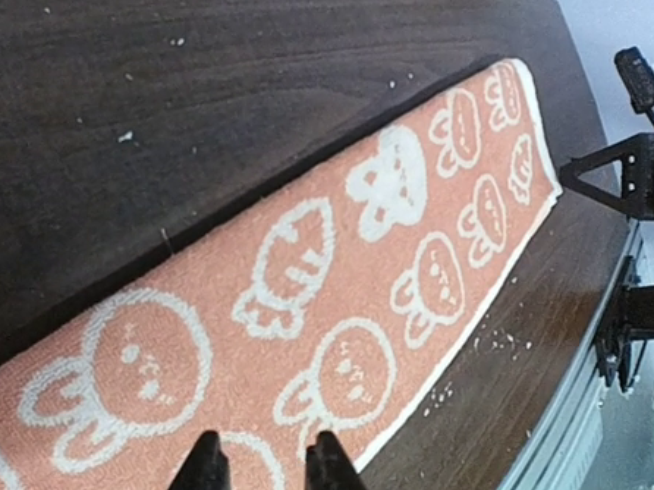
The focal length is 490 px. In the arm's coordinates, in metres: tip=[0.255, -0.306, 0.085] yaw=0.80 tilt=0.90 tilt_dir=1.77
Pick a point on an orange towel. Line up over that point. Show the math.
Orange towel: pixel (314, 314)
Where the gripper would land: (140, 404)
Error right in the image: about 0.073 m
Error up in the image: about 0.034 m
Image right, in the arm's axes = (cos(yaw), sin(yaw)) = (cos(0.80), sin(0.80)) = (0.697, 0.717)
Image up, in the arm's axes = (-sin(yaw), cos(yaw)) = (-0.717, 0.697)
Move = error right * image right + error up * image up = 0.073 * (0.697, 0.717) + 0.034 * (-0.717, 0.697) = (0.027, 0.076) m
Goal = tip + move = (0.255, -0.306) + (0.027, 0.076) = (0.282, -0.230) m
Distance to move = sqrt(0.027^2 + 0.076^2) = 0.081 m
Lined up to begin with (within 0.02 m)? 0.081 >= 0.02, so no
